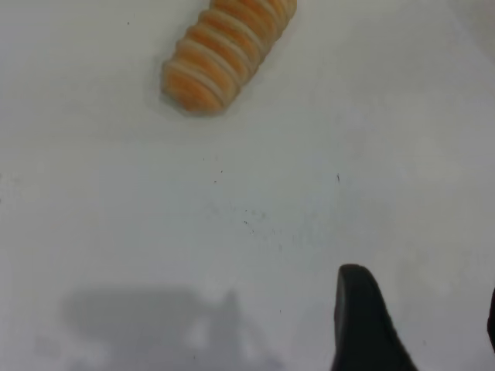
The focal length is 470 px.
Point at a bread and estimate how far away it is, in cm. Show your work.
Location: (225, 54)
Edge pixels: (197, 20), (257, 69)
Apparent size = √((257 − 197)² + (69 − 20)²) = 77 px
Real size ≈ 6.2 cm
Depth = focal length × real size / apparent size = 470 × 6.2 / 77 = 37.8 cm
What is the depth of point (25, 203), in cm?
35.8
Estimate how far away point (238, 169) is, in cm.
39.6
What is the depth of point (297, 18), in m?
0.44
